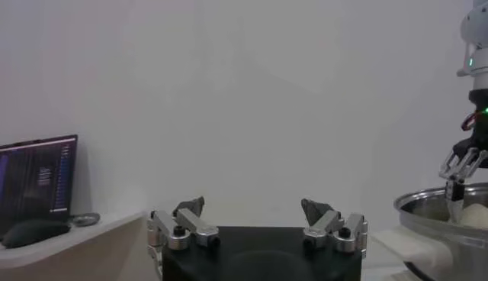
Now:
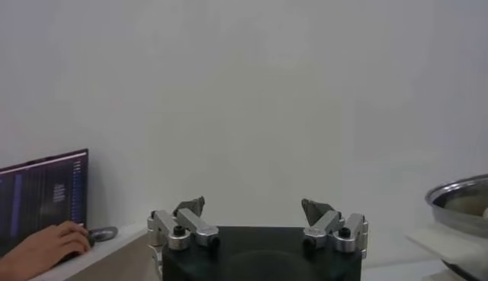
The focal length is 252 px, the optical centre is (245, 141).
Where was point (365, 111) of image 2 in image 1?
[351, 119]
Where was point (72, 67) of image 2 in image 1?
[67, 52]
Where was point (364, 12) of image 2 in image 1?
[357, 23]
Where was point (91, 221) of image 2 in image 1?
[74, 206]
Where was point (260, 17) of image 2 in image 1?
[257, 19]
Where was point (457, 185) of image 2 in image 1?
[425, 194]
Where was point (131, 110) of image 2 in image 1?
[123, 99]
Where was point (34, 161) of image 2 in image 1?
[22, 143]
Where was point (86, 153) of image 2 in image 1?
[75, 139]
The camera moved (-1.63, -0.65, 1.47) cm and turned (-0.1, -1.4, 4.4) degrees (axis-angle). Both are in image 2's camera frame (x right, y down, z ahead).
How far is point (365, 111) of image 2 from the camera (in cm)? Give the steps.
Same point in image 1: (351, 119)
Lens distortion: small
Corrected for the turn = (351, 119) rotated by (0.1, 1.4, -4.4) degrees = (356, 110)
Disparity in x = 356 − 365 = -9 px, too small to triangulate
Depth ≈ 63.6 cm
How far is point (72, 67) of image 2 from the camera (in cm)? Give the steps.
Same point in image 1: (67, 52)
Lens distortion: small
Corrected for the turn = (67, 52) rotated by (0.1, 1.4, -4.4) degrees = (70, 66)
Disparity in x = 70 − 72 = -2 px, too small to triangulate
Depth ≈ 77.5 cm
